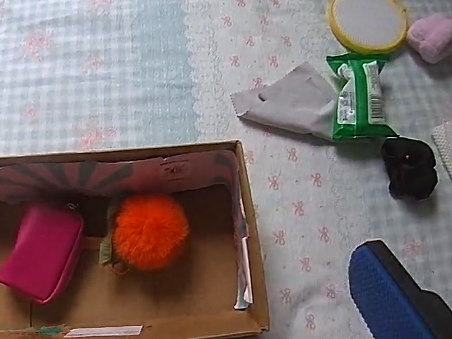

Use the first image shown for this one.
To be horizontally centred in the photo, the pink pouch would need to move right.
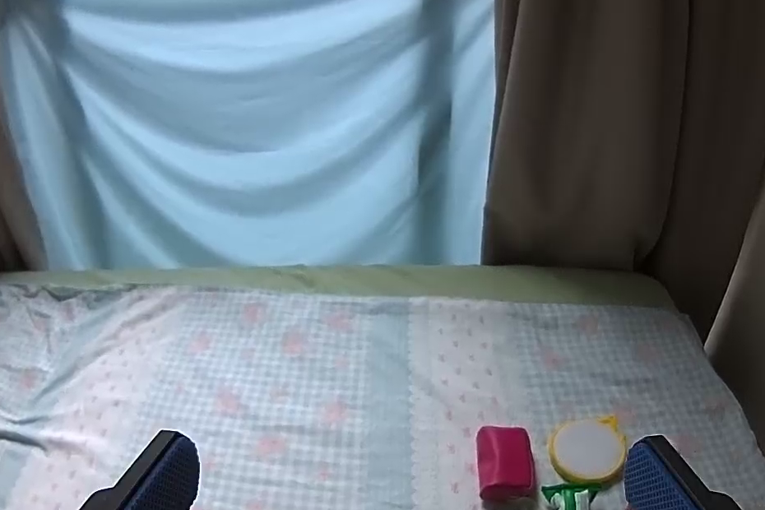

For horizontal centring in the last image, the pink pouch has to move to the left.
